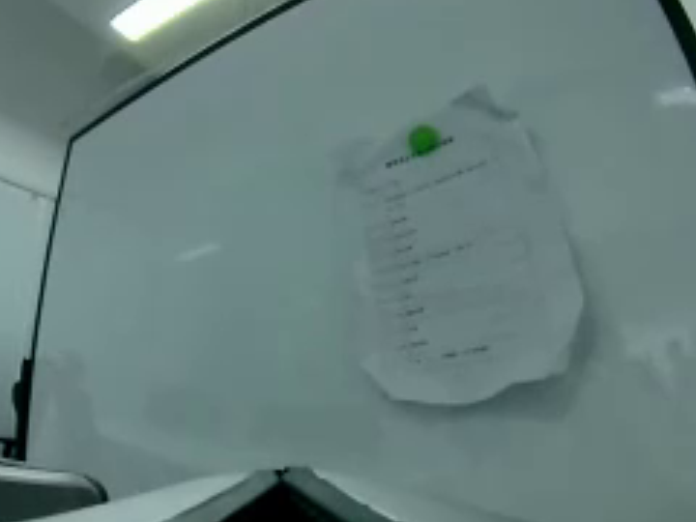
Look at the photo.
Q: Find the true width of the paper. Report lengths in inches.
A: 8.2
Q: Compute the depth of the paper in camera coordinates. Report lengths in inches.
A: 15.7
